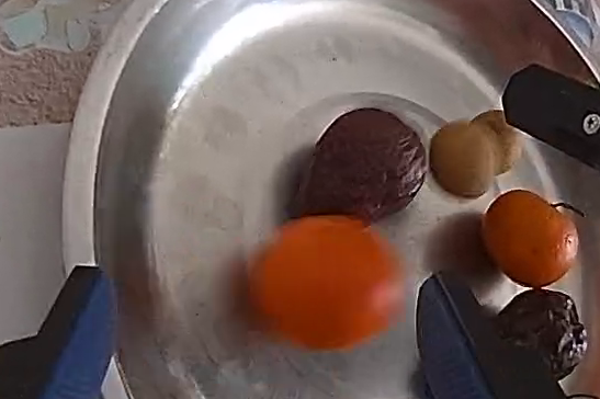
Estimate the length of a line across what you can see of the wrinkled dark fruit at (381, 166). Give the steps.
Real size: about 3.7 cm
Edges: (306, 161), (426, 169)
Size in the image = sqrt((426 - 306)^2 + (169 - 161)^2) = 120 px
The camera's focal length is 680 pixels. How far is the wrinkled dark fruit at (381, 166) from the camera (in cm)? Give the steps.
Distance = focal length * real size / size in the image = 680 * 3.7 / 120 = 21.0 cm
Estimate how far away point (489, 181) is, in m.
0.23
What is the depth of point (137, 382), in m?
0.16
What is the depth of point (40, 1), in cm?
20.8
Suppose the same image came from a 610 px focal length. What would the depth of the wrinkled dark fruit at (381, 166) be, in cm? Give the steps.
Distance = focal length * real size / size in the image = 610 * 3.7 / 120 = 18.8 cm
